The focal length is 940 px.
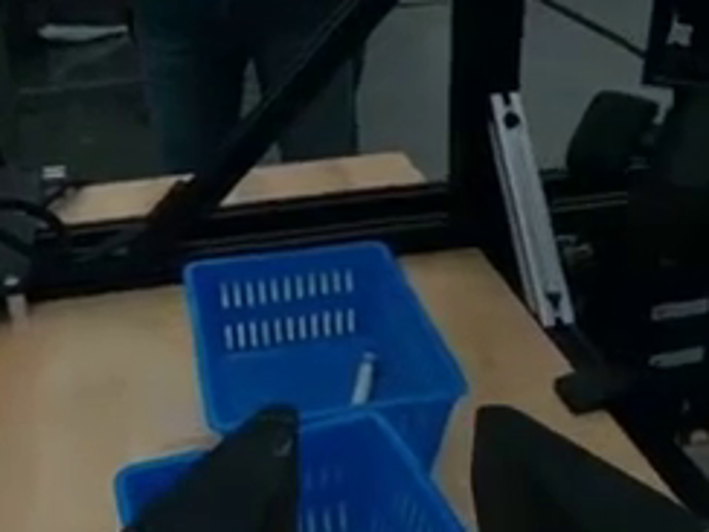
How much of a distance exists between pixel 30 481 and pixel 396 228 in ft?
1.00

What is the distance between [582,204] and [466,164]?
0.10 metres

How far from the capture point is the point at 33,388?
511mm

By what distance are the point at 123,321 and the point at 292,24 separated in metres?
0.68

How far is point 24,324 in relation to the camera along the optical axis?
0.57m

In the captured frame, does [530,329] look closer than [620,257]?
Yes

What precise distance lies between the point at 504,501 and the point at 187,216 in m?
0.53

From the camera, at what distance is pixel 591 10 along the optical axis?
13.207ft

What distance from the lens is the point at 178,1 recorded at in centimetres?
115.8

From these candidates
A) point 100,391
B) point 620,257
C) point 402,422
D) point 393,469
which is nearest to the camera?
point 393,469

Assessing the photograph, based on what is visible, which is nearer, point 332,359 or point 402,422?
point 402,422

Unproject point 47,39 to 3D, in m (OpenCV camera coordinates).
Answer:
(-1.152, -0.848, 3.488)

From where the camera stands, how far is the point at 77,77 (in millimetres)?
3191

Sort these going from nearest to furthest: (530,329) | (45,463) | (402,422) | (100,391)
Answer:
1. (402,422)
2. (45,463)
3. (100,391)
4. (530,329)

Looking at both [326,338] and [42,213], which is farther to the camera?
[42,213]

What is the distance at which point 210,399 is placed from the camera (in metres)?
0.41

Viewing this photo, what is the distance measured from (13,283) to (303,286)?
190 mm

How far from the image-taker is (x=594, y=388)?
495mm

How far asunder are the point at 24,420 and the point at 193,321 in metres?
0.11

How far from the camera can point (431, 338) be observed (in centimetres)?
44.3

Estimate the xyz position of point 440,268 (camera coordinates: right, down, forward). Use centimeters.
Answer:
(5.6, 0.2, 63.3)

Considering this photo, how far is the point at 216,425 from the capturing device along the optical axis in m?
0.40

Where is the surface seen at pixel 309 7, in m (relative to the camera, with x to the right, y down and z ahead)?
(-0.057, -0.316, 1.159)
